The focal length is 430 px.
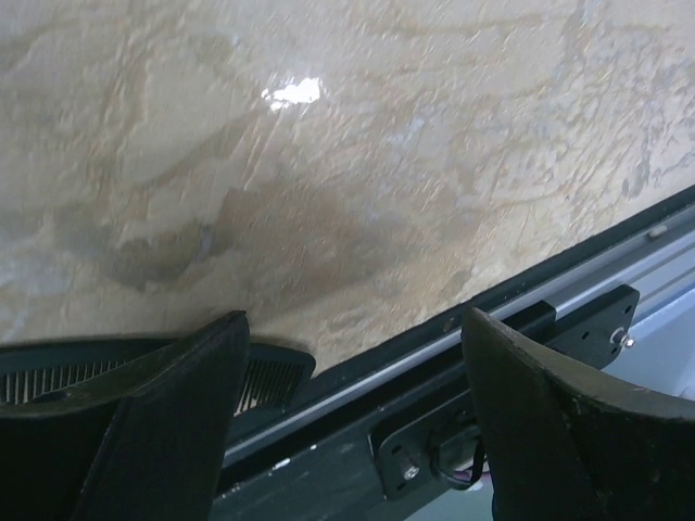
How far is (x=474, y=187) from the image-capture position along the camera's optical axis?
0.175 m

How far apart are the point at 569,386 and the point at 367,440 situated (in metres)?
0.162

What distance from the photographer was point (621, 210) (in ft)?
0.792

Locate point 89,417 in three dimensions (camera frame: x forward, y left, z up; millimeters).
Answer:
(62, 39, -22)

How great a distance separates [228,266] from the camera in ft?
0.457

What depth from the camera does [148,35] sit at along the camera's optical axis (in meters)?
0.099

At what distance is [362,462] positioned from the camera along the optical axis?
0.229m

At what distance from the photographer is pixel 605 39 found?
16.9cm

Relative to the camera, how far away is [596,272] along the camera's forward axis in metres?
0.265

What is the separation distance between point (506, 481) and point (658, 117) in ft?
0.676

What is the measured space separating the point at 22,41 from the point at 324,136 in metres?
0.075

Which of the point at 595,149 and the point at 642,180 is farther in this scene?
the point at 642,180

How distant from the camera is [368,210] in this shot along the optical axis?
155mm

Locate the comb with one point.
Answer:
(65, 378)

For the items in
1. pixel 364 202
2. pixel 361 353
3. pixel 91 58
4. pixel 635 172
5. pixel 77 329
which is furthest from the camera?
pixel 635 172

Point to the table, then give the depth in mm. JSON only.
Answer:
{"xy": [380, 163], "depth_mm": 148}

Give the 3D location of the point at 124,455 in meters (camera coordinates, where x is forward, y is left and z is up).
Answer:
(0.071, 0.039, -0.031)

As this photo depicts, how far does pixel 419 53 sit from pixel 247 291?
96 mm

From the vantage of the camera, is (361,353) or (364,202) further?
(361,353)
